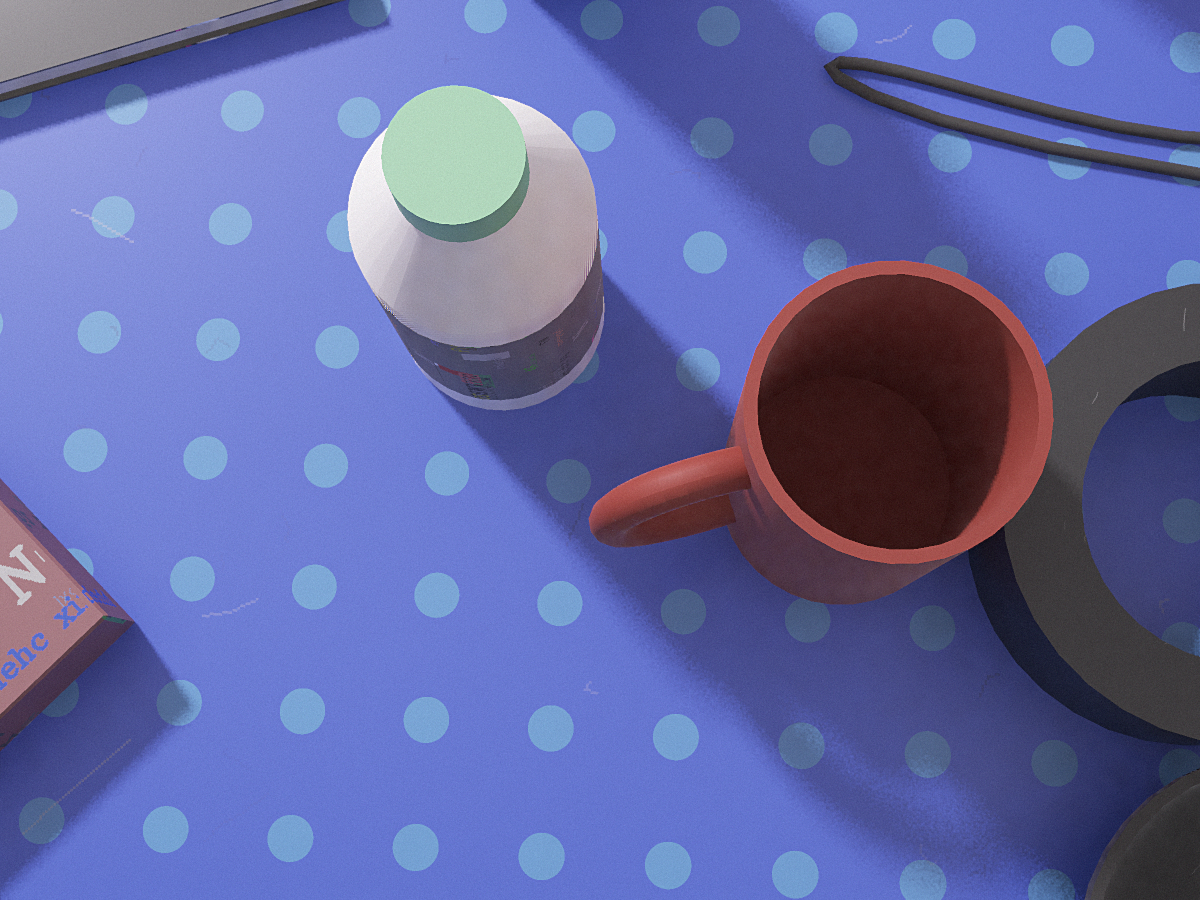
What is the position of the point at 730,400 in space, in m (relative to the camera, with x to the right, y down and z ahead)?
(0.036, -0.014, 0.482)

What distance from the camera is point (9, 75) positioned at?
0.49m

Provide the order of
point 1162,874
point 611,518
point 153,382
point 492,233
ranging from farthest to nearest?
point 153,382, point 1162,874, point 611,518, point 492,233

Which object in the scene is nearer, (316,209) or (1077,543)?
(1077,543)

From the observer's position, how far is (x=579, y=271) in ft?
1.29

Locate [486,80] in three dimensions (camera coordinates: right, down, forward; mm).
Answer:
(-33, -106, 499)

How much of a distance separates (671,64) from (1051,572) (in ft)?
0.60

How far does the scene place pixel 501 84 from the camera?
49.9 cm

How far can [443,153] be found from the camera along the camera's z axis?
0.36 meters

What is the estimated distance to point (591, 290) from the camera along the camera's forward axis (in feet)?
1.39

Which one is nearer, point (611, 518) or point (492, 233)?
point (492, 233)

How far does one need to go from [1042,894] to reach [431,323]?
0.733ft

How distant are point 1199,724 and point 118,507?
0.29 metres

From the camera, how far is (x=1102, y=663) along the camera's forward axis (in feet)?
1.38

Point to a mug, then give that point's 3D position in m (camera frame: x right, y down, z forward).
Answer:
[862, 438], at (0.072, -0.003, 0.475)

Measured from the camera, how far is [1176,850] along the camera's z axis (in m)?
0.45

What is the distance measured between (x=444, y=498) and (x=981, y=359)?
6.18 inches

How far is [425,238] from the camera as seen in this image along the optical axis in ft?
1.22
